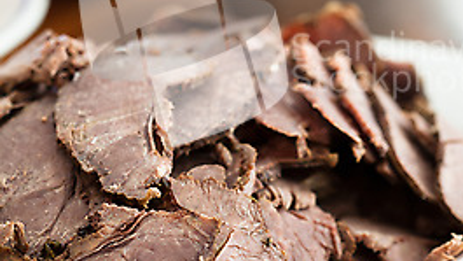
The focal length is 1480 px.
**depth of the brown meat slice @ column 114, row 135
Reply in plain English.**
That's 57.8 centimetres.

